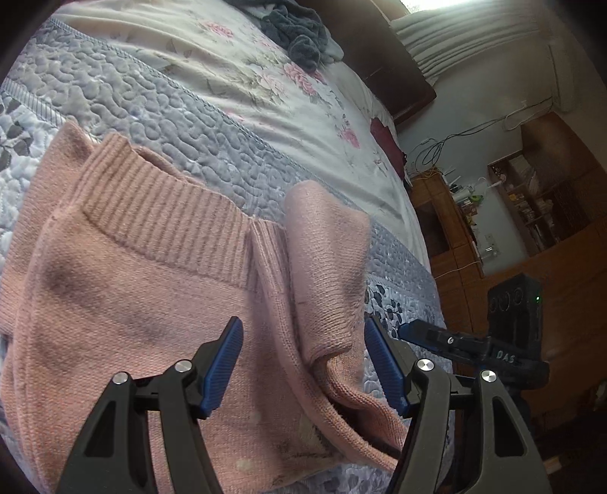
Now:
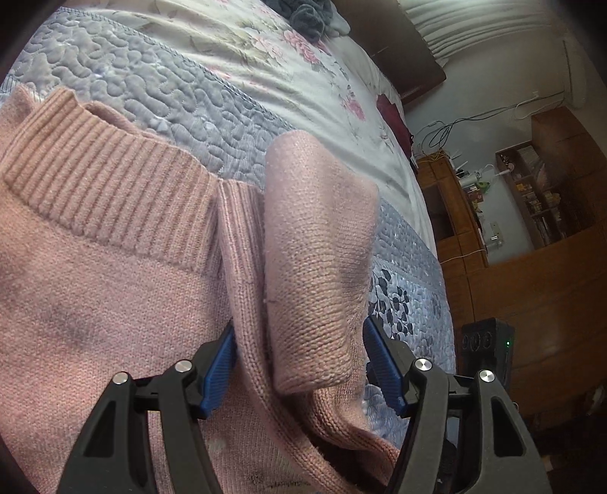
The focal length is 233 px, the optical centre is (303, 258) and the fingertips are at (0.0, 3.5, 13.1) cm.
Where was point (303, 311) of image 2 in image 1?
[321, 307]
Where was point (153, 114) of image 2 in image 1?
[186, 158]
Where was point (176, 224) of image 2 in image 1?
[224, 253]
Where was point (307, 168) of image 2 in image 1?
[317, 213]
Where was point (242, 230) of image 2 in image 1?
[273, 258]
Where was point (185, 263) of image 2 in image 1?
[233, 281]
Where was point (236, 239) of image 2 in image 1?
[270, 264]
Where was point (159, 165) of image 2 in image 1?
[207, 208]
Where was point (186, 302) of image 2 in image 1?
[235, 308]
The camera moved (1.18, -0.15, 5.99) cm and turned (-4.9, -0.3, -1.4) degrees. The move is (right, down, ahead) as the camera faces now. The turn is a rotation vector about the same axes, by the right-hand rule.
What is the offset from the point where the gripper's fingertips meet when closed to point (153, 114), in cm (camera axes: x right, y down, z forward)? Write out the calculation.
In image 1: (186, 158)
Lens distortion: too large to triangulate
Depth by eye ≈ 14.9 cm
Right of the camera ≈ -13.7 cm
Down from the camera ≈ -13.1 cm
Offset = (right, down, depth) - fingertips = (-13.7, -13.1, 14.9) - (0.0, 3.5, 13.1) = (-13.7, -16.6, 1.8) cm
Would closing now pinch that exact spot? no
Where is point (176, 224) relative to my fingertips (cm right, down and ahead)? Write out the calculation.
In image 1: (224, 253)
Lens distortion: too large to triangulate
Depth by eye ≈ 12.1 cm
Right of the camera ≈ -7.4 cm
Down from the camera ≈ -2.0 cm
Offset = (right, down, depth) - fingertips = (-7.4, -2.0, 12.1) - (0.0, 3.5, 13.1) = (-7.4, -5.5, -1.0) cm
Would closing now pinch that exact spot? no
